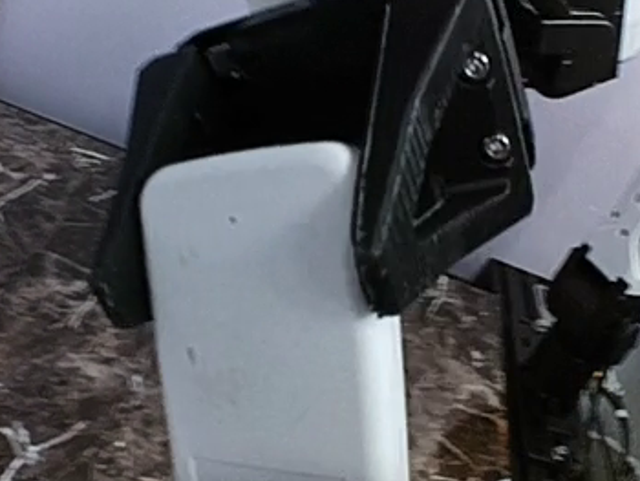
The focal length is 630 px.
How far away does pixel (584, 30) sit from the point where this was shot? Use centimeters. 23.9 centimeters
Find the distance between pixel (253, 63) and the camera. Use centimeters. 16.5 centimeters
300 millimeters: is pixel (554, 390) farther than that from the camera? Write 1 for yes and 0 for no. 1
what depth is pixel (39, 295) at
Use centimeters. 45.8 centimeters
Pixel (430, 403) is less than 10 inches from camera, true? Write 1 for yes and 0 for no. 0
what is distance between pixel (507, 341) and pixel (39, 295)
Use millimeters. 446 millimeters
